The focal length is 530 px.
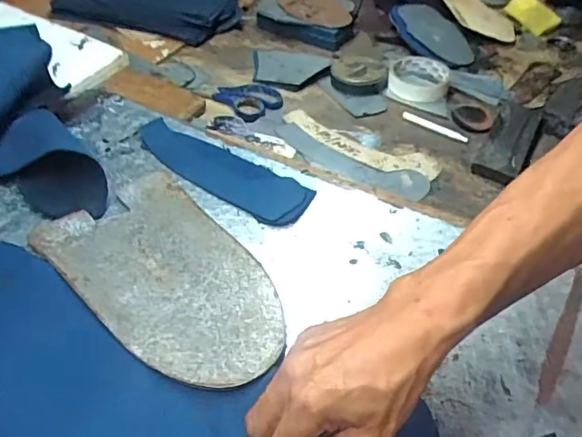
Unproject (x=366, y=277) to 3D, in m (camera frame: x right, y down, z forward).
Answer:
(0.068, 0.054, 0.479)

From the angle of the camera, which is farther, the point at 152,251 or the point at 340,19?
the point at 340,19

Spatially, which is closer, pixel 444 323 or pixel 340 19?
pixel 444 323

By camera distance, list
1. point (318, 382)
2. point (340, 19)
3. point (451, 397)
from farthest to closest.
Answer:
point (340, 19) → point (451, 397) → point (318, 382)

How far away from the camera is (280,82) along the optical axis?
2.447 feet

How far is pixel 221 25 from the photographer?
0.856m

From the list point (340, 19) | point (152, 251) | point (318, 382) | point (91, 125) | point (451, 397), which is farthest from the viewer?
point (340, 19)

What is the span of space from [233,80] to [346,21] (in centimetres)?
22.9

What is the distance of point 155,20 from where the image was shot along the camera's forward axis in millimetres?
828

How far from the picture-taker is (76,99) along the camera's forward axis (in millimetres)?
676

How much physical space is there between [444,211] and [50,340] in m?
0.378

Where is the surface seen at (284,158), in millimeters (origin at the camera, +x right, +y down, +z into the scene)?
(-8, -71, 622)

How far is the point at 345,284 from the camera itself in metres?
0.474

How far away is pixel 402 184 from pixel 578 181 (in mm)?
280

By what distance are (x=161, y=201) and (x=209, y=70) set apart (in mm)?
318

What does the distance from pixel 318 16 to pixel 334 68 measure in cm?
15.7

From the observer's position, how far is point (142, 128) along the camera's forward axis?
0.639 meters

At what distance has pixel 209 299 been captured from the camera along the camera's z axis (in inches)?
18.07

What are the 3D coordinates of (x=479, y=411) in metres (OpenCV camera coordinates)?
(0.139, 0.142, 0.389)

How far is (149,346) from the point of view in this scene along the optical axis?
423 mm

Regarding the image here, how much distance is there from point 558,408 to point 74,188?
0.476 m

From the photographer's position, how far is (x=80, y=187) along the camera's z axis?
543mm

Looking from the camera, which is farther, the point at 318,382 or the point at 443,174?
the point at 443,174
